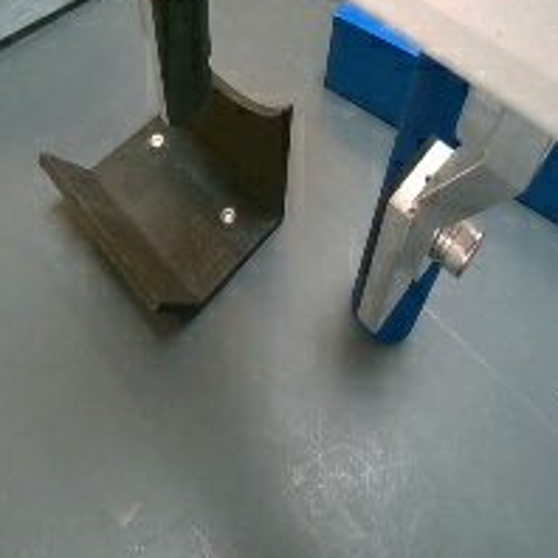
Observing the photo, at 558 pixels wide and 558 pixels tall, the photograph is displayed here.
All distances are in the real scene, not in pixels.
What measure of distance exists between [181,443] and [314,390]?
77mm

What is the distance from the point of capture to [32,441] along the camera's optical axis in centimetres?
22.8

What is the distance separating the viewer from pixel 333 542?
219 mm

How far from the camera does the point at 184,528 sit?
0.216m

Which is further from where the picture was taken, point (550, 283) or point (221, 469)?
point (550, 283)

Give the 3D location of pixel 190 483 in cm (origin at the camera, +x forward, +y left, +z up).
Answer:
(22.5, 4.6, -7.9)

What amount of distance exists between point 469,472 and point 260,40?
302mm

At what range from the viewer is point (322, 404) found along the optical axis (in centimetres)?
24.9

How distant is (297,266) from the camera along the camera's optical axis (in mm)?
287

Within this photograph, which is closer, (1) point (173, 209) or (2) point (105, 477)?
(2) point (105, 477)

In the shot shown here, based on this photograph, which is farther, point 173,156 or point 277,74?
point 277,74

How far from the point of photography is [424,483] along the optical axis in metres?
0.234

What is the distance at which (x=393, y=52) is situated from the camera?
1.042 ft

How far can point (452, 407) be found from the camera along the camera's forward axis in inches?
9.97

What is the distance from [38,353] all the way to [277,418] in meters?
0.143

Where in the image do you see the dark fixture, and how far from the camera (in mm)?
[176, 195], 297 mm

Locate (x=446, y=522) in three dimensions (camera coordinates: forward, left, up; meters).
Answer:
(0.227, -0.084, -0.092)

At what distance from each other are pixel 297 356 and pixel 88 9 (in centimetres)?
32.2
